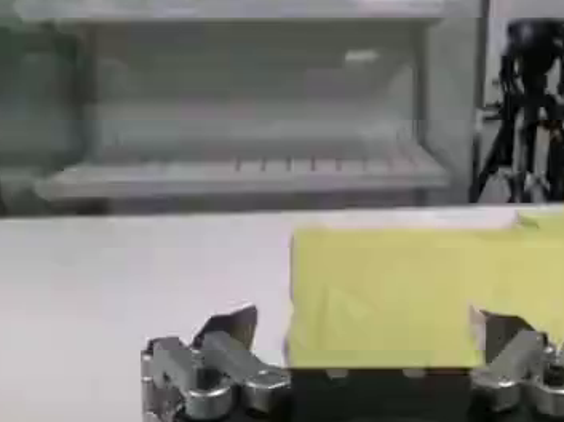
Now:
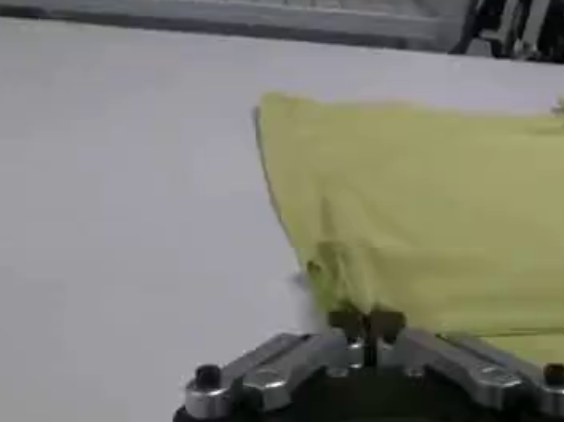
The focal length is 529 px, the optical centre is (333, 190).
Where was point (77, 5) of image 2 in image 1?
[141, 191]
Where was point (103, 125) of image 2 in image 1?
[168, 299]
